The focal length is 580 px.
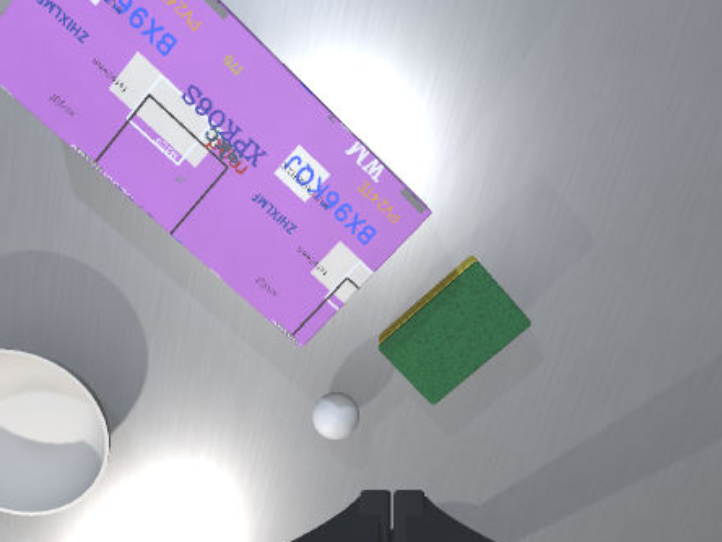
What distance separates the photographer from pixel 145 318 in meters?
0.455

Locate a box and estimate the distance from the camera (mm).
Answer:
(199, 124), 349 mm

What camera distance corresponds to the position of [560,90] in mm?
408

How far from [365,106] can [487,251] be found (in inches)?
5.40

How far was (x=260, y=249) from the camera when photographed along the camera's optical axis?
1.186ft

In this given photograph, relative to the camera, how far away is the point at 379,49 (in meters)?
0.410

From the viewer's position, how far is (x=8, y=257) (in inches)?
17.76

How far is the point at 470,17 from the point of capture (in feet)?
1.322

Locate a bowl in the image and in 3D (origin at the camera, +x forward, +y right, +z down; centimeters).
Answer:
(17, 432), at (47.4, -27.7, 13.1)

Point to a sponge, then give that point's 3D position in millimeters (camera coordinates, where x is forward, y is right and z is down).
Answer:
(452, 331), at (412, 67, 44)

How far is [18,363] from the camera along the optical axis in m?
0.454

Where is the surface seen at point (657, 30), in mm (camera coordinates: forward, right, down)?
(398, 204, -164)

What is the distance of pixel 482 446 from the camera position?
462 millimetres

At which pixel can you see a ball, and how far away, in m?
(335, 415), 0.425 m

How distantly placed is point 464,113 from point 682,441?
31.9 cm

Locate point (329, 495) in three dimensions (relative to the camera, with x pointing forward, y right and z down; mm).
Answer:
(477, -26, 190)
